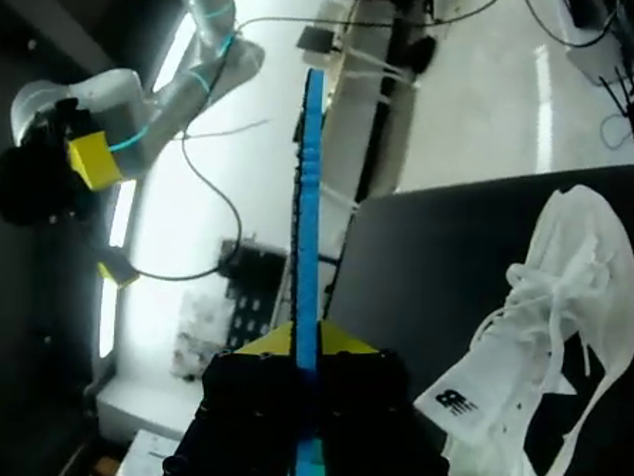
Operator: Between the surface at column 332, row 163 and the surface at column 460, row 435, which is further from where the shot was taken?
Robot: The surface at column 332, row 163.
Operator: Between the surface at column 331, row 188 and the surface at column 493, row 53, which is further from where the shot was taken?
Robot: The surface at column 331, row 188.
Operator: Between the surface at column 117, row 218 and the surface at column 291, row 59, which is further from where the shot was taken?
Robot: The surface at column 291, row 59.
